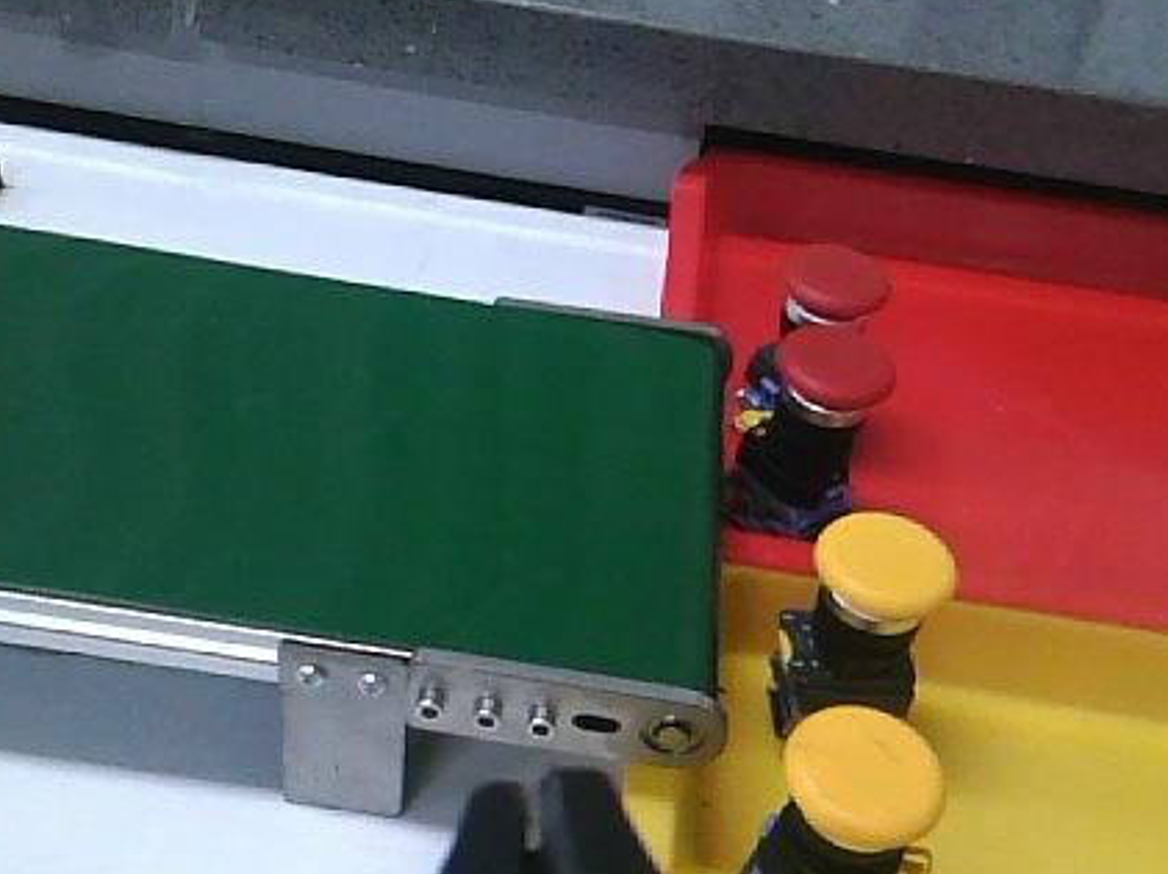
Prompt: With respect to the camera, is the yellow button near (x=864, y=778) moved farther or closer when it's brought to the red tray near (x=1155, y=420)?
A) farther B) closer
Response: A

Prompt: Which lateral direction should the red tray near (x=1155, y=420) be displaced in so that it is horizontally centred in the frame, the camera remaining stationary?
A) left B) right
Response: A

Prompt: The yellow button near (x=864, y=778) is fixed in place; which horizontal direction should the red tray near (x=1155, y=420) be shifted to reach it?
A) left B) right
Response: A

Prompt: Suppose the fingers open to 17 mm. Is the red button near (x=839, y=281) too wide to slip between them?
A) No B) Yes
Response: B

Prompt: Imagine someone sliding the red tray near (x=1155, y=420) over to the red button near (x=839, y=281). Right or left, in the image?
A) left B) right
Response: A

